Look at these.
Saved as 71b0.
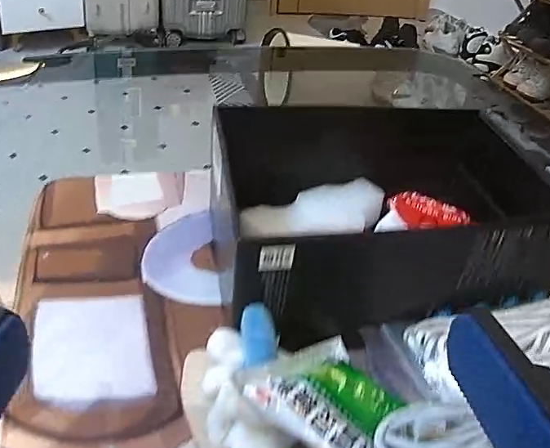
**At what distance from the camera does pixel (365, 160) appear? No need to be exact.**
30 cm

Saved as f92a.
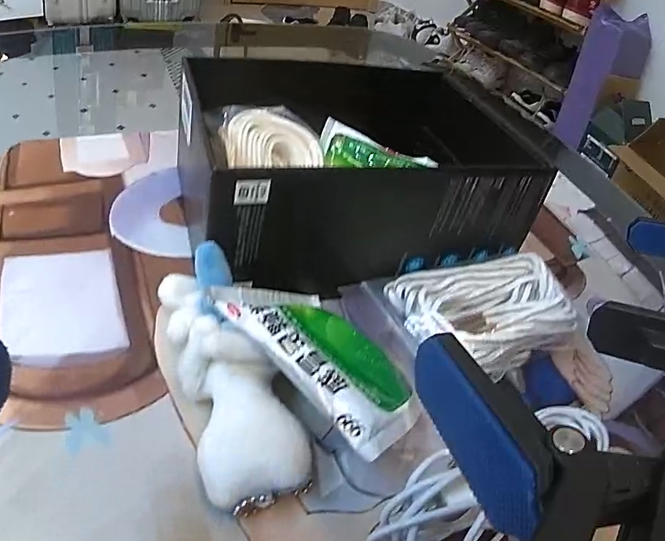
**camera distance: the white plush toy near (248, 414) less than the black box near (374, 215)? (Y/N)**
Y

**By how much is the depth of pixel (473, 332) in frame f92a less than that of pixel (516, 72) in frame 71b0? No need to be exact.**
157 cm

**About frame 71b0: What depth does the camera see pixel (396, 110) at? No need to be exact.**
29 cm

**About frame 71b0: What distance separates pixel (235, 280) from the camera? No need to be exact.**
19 cm

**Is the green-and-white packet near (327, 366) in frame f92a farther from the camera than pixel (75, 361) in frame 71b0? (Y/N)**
N

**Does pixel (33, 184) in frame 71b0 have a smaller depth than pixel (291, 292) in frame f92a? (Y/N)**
N

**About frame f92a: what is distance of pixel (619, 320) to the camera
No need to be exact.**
15 cm

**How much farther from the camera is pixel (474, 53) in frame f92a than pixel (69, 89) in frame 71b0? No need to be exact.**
134 cm

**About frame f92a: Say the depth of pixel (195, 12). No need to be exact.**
168 cm

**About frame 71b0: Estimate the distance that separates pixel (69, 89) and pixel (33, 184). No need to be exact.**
18 cm

